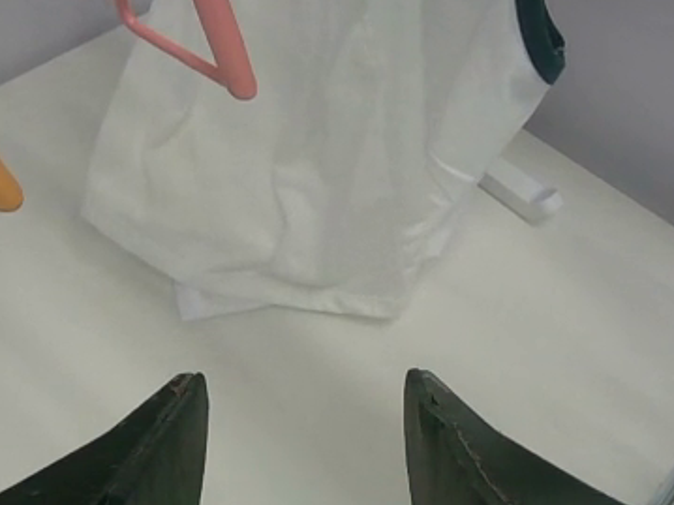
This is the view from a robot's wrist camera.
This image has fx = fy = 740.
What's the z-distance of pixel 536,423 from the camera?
Maybe 578 mm.
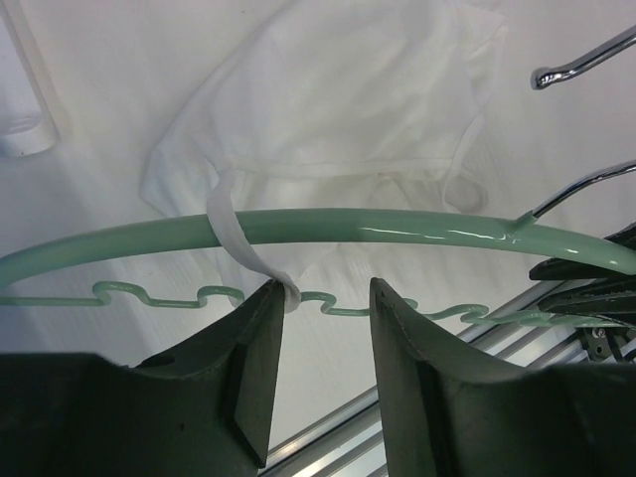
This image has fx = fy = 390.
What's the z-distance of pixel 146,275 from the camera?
Maybe 270 mm.
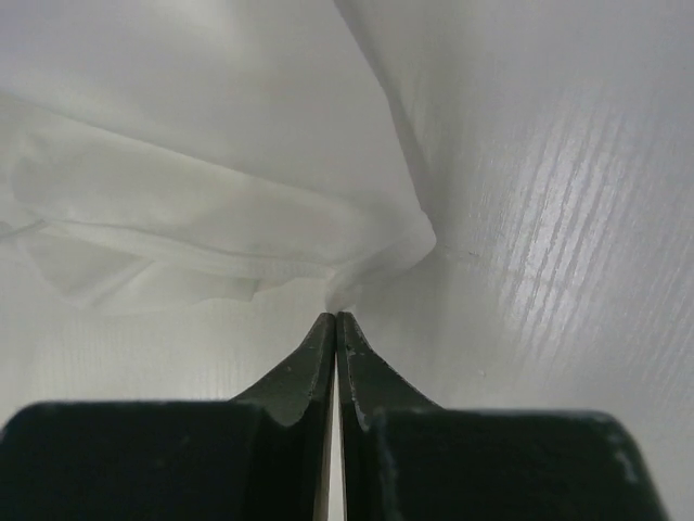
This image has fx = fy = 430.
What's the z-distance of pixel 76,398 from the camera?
Maybe 221 mm.
